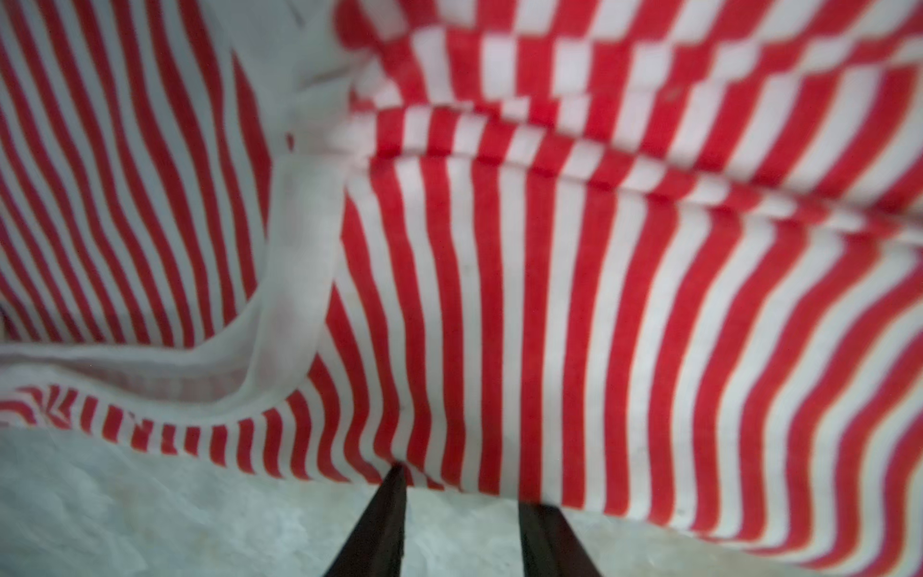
Figure out the three-component gripper-frame offset to the striped cloth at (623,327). Give it in mm. Answer in a sentence.
Travel 37 millimeters to the right, 50 millimeters up and 2 millimeters back.

